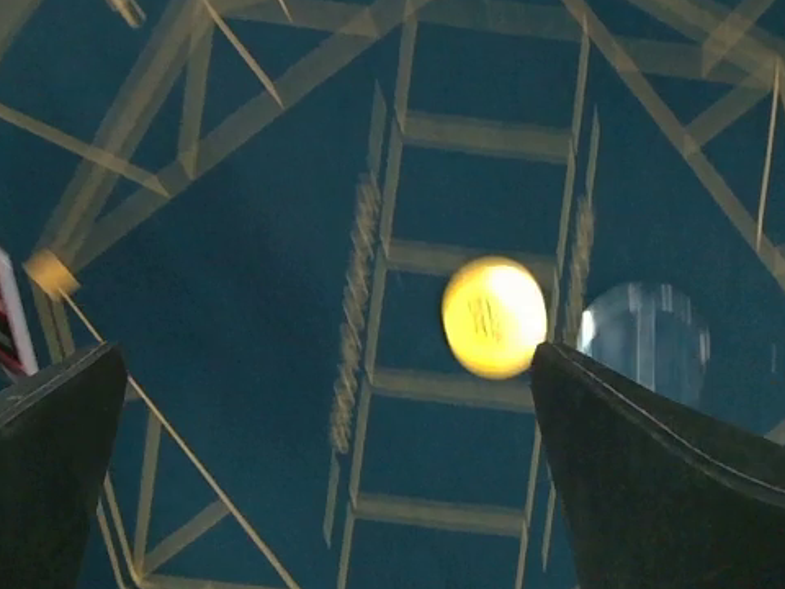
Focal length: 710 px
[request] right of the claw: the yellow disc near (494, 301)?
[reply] yes
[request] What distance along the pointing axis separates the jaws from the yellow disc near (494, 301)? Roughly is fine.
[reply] 126 millimeters
